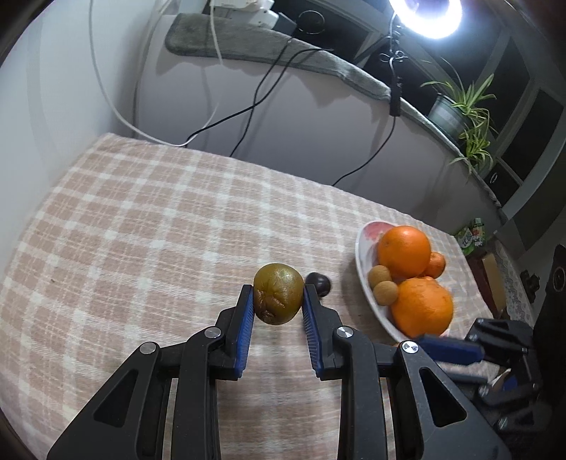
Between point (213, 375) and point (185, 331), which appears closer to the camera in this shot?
point (213, 375)

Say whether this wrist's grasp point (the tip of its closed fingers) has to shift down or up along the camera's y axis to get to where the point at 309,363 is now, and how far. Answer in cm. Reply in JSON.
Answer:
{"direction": "down", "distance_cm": 6.7}

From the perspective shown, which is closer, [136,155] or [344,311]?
[344,311]

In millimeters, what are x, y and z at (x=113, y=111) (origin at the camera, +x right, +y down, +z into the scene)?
(-276, -207, 238)

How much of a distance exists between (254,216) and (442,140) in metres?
0.532

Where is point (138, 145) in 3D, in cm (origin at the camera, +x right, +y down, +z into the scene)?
(-18.9, -12.1, 22.9)

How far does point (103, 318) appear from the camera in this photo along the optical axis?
11.0cm

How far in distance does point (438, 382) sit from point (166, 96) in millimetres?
488

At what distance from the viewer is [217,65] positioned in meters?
0.283

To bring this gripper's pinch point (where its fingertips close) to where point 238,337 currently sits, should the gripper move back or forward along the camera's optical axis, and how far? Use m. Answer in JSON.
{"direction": "back", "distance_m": 0.054}

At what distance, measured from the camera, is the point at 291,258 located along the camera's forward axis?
8.46 inches

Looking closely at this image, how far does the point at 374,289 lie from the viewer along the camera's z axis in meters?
0.200

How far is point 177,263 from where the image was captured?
16.5cm

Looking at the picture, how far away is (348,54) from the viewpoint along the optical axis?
1.129 feet

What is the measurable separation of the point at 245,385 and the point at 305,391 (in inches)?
1.84

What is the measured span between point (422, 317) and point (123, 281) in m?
0.258

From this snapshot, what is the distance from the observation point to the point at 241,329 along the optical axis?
0.082 metres

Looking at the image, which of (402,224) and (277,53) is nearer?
(277,53)

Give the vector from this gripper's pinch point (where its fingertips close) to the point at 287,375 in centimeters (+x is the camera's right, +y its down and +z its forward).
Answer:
(0.6, 7.0, 0.8)

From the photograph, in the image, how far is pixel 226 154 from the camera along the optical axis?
43.6cm

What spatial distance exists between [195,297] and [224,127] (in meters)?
0.352

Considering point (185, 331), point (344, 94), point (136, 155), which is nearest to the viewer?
point (185, 331)

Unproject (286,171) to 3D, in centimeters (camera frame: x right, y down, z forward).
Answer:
(1.6, -14.5, 48.3)

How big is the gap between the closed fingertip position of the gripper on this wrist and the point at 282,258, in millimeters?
81

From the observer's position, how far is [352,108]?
0.367 m

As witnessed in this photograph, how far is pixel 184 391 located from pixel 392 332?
0.177 meters

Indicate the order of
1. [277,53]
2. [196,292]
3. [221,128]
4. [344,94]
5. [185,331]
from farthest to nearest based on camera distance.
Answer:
[221,128] > [344,94] > [277,53] > [196,292] > [185,331]
